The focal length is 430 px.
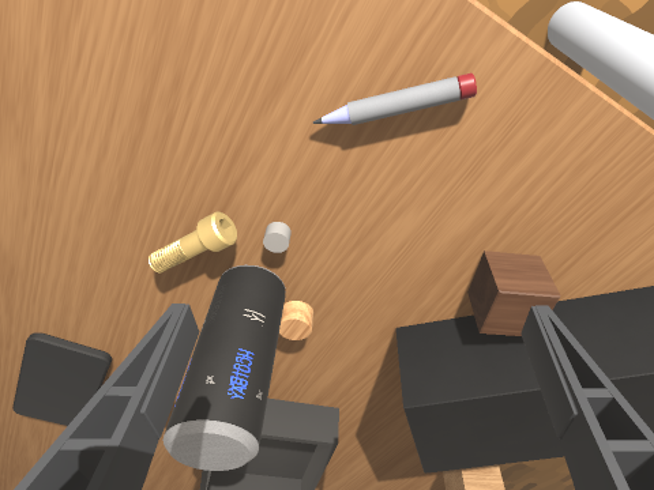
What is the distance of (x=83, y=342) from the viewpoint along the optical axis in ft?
1.34

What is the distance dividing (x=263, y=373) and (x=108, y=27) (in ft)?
0.70

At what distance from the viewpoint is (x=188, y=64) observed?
247mm

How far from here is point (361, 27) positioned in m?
0.23

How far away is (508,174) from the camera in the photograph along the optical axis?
0.28 metres

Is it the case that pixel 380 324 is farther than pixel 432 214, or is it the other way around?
pixel 380 324

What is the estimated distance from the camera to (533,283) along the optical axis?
29.2 cm

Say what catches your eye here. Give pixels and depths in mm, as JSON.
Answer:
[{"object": "cap", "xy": [277, 237], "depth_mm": 304}, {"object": "phone", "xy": [57, 379], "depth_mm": 431}, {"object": "cylinder", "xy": [296, 320], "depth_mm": 348}, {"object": "marker", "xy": [403, 101], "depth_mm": 239}, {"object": "can", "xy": [229, 373], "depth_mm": 260}, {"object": "box", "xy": [499, 392], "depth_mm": 304}]

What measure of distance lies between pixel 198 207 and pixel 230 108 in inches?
3.11

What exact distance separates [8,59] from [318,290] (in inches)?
9.42

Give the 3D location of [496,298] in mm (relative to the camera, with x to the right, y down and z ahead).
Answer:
(117, 37, 288)

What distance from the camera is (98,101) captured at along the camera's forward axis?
0.26 metres

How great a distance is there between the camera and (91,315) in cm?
38.4

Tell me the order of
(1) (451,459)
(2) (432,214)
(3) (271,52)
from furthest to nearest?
1. (1) (451,459)
2. (2) (432,214)
3. (3) (271,52)

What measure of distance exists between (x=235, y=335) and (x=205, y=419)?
0.189 ft

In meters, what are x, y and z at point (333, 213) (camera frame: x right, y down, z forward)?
(0.005, -0.022, 0.305)

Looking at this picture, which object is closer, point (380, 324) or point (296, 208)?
point (296, 208)

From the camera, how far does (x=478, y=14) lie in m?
0.22
